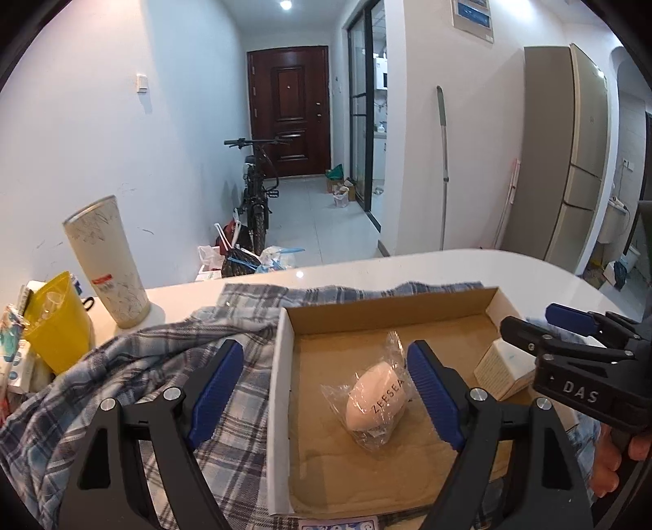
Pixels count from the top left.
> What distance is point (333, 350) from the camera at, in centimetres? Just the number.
23.5
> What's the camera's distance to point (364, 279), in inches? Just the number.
13.5
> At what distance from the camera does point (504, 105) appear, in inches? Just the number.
39.4
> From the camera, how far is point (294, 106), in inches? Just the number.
122.7
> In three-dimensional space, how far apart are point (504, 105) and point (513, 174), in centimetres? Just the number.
49.7
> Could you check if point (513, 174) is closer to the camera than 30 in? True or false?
false
